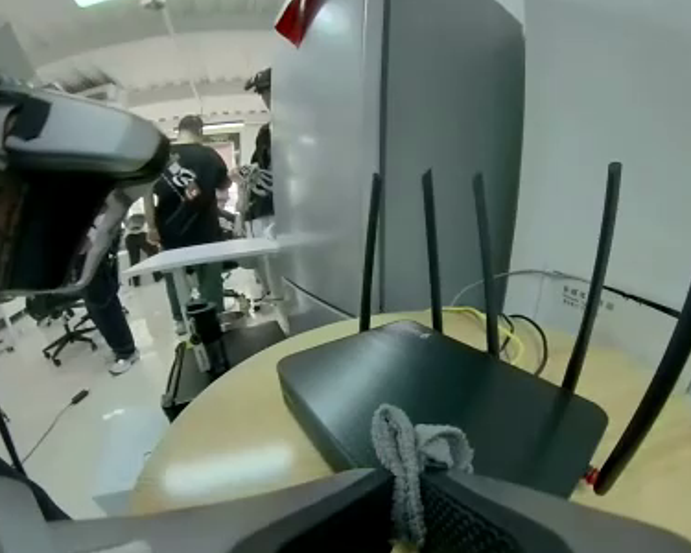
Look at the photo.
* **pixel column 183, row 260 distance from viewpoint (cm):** 103.2
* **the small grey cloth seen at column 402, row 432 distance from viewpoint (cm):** 9.5
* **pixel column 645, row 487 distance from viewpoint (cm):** 8.7
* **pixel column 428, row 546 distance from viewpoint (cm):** 7.2
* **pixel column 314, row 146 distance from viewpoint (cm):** 59.3
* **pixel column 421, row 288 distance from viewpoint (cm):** 59.2
